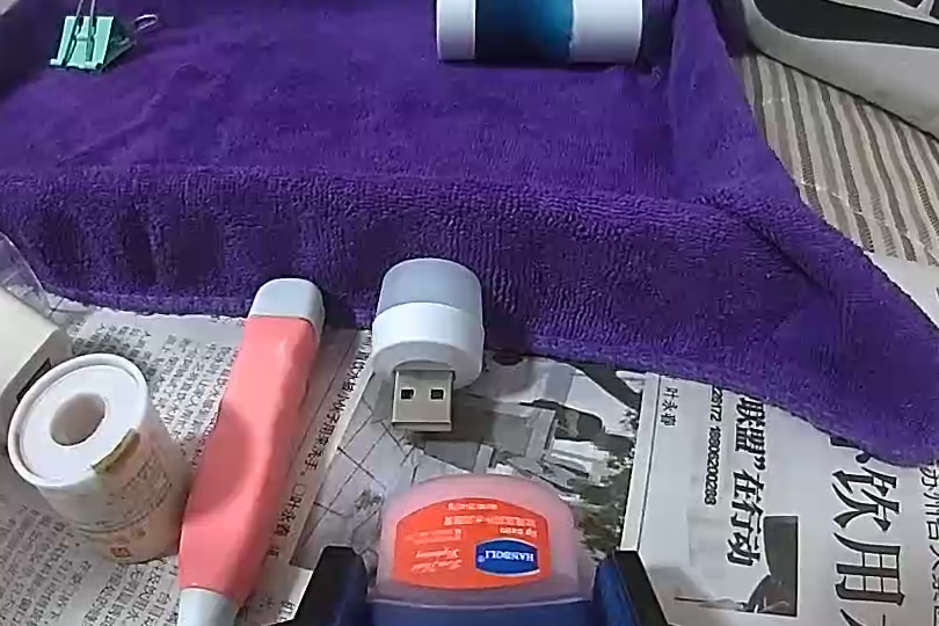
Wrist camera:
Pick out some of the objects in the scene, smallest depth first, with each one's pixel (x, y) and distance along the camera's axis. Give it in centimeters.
1. white paper roll: [88, 435], 11.8 cm
2. white USB light: [428, 339], 13.8 cm

